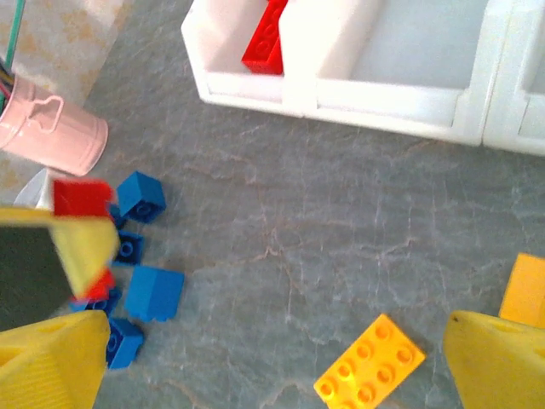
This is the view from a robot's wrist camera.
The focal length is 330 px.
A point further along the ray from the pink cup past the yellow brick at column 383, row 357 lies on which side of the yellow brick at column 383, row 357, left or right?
right
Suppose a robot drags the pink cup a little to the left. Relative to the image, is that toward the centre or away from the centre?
away from the centre
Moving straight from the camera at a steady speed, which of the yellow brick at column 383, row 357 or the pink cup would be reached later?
the pink cup
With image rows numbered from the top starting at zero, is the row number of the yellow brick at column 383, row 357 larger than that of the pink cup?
yes
